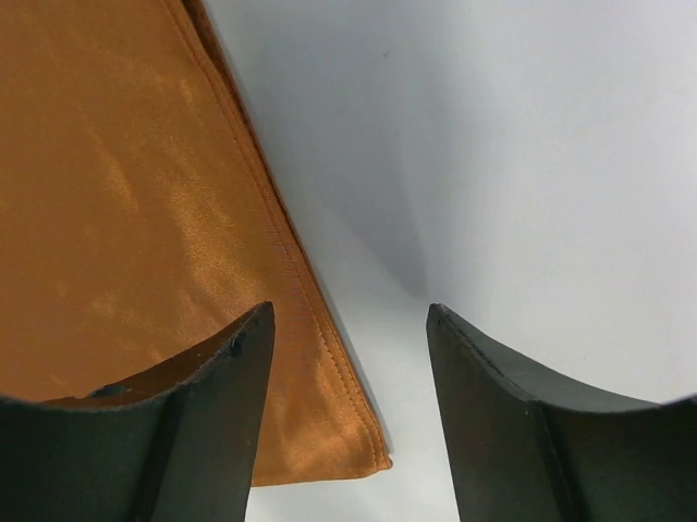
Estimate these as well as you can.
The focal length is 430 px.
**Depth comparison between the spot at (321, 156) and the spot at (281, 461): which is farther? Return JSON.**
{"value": "spot at (281, 461)"}

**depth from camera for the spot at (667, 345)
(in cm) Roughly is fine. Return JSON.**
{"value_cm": 15}

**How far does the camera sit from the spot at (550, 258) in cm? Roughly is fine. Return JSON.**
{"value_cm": 14}

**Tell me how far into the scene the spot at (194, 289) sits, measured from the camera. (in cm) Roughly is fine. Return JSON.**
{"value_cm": 16}

